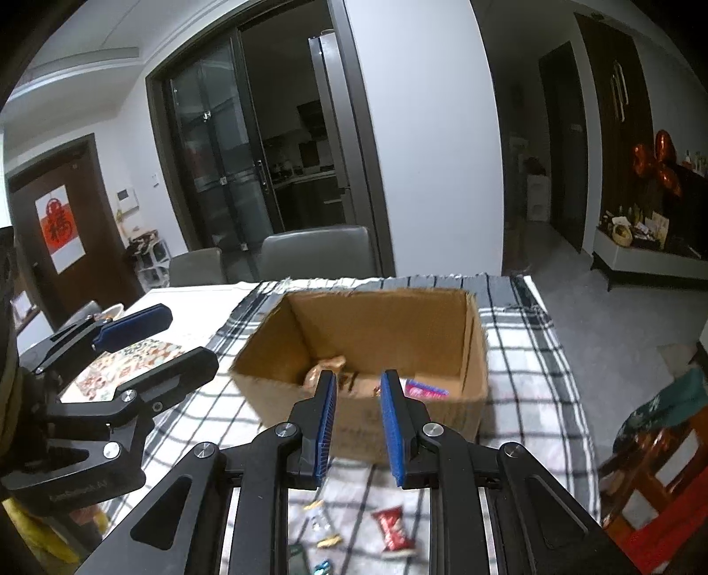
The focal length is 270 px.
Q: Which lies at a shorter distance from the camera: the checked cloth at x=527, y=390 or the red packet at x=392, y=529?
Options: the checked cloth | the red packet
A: the red packet
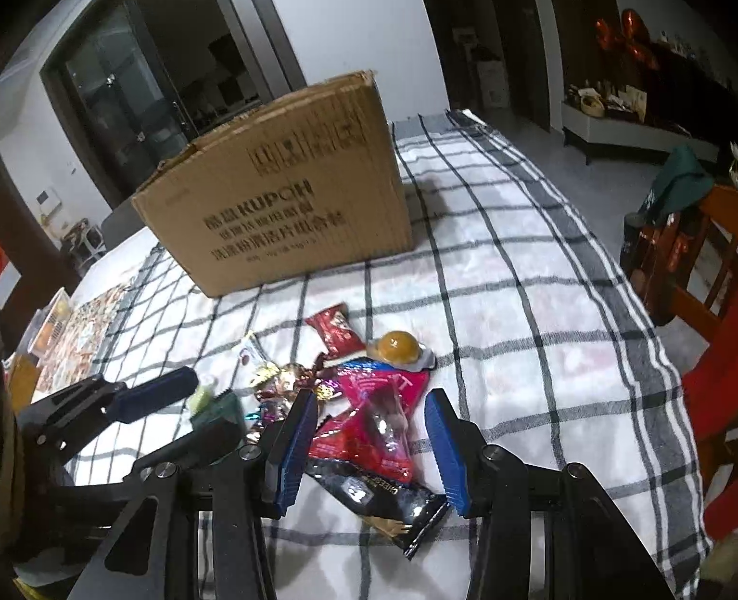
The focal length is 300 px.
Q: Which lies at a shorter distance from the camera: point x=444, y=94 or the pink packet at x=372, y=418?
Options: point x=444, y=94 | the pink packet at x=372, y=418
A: the pink packet at x=372, y=418
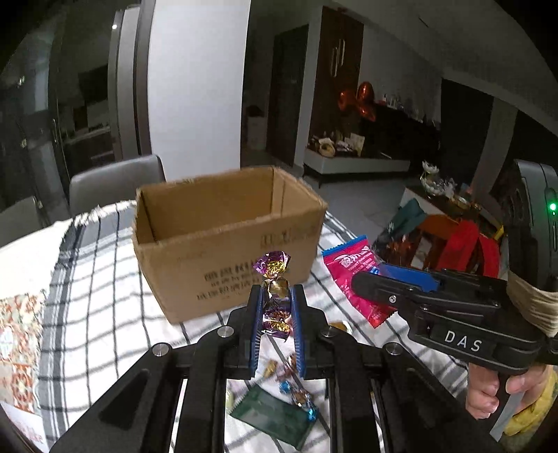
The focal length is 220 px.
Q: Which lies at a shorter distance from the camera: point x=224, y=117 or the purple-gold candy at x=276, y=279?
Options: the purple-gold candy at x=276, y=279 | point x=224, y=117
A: the purple-gold candy at x=276, y=279
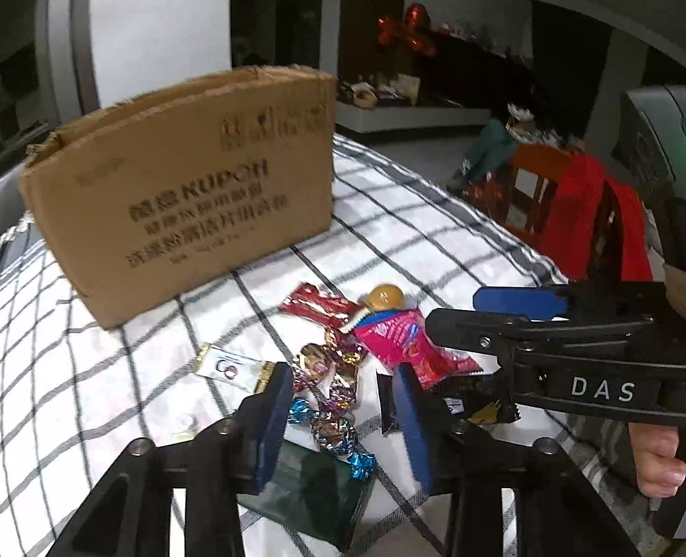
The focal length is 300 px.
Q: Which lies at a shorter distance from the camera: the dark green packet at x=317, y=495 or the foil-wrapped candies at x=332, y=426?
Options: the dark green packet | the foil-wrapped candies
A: the dark green packet
